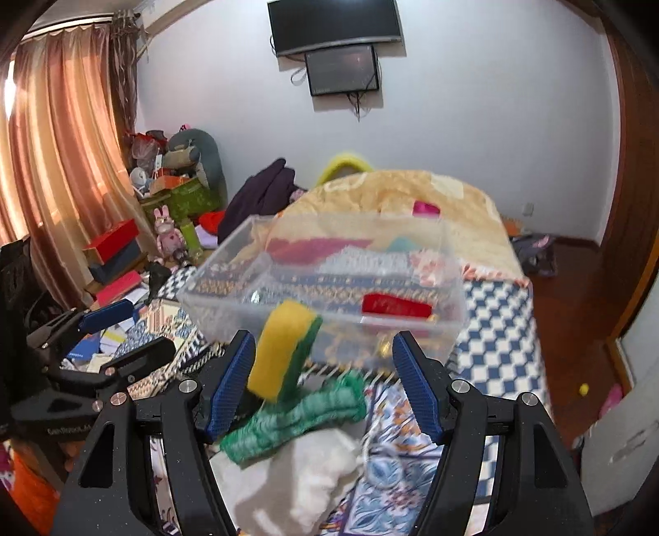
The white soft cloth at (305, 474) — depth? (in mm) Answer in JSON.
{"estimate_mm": 119}
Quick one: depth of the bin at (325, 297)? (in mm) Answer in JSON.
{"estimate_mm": 297}
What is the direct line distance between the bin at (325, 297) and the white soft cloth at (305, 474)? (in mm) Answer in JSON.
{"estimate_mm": 202}
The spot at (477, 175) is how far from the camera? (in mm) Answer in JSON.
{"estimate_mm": 1289}
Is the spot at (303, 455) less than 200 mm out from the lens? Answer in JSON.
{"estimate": true}
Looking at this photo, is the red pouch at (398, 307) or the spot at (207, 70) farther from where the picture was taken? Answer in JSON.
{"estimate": "spot at (207, 70)"}
